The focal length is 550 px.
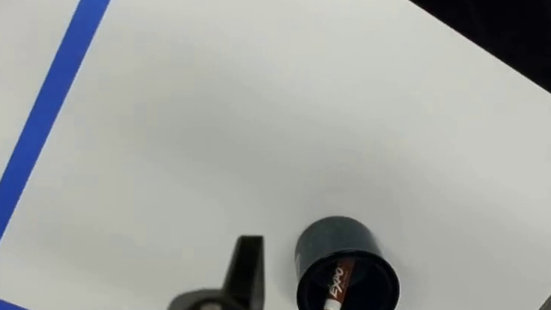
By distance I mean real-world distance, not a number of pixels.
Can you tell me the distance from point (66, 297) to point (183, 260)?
0.457 feet

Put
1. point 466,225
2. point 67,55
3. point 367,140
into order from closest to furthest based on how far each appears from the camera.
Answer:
point 67,55
point 367,140
point 466,225

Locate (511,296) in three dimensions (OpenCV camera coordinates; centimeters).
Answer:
(29.1, 17.5, 65.3)

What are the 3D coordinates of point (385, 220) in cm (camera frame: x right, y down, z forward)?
(12.4, 7.4, 61.3)

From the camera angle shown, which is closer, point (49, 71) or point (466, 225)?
point (49, 71)

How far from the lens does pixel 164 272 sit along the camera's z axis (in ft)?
2.036

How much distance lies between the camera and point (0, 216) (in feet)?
1.939

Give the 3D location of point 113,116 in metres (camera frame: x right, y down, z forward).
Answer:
(-0.161, -0.038, 0.562)

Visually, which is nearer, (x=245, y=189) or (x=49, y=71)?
(x=49, y=71)

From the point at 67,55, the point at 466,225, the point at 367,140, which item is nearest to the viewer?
the point at 67,55

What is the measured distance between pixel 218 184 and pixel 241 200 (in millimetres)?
30

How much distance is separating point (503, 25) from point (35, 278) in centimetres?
131.1

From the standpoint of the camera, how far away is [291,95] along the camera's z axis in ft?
1.846

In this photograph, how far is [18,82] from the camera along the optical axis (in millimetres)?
547

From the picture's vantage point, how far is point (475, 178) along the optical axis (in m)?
0.601

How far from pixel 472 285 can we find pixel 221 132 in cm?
35.3

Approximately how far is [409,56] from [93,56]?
308 millimetres

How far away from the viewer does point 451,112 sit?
0.576 m

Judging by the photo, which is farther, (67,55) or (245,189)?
(245,189)

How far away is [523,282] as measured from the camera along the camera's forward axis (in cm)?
64.8

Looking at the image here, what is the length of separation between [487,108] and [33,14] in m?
0.456

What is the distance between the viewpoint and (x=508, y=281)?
2.119 ft

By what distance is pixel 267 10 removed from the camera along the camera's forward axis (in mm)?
535
